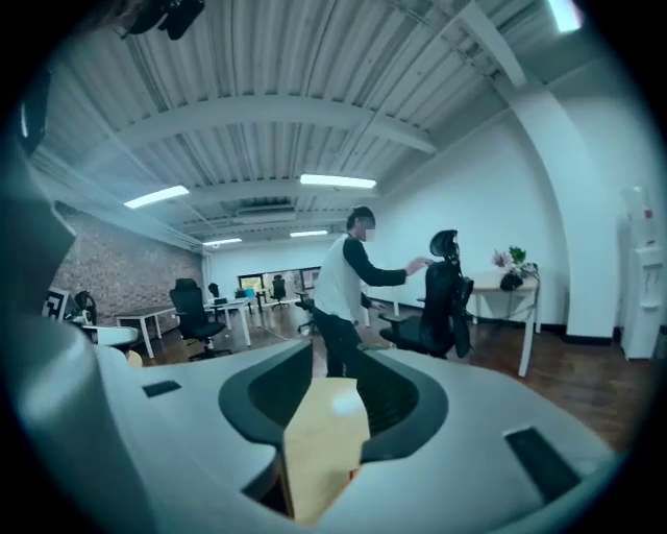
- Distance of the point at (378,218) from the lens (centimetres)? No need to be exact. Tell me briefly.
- Measured from the camera, the point at (378,218) is 375 cm away.
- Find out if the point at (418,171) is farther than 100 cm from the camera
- Yes
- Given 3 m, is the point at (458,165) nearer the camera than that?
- Yes
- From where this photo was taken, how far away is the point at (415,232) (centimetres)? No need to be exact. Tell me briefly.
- From where the picture was taken, the point at (415,232) is about 278 cm away.
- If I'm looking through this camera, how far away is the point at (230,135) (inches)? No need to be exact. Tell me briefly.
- Seen from the camera, the point at (230,135) lies at a depth of 58 in.
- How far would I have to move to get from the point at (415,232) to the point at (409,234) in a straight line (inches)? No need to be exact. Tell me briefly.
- The distance from the point at (415,232) to the point at (409,234) is 6 in.
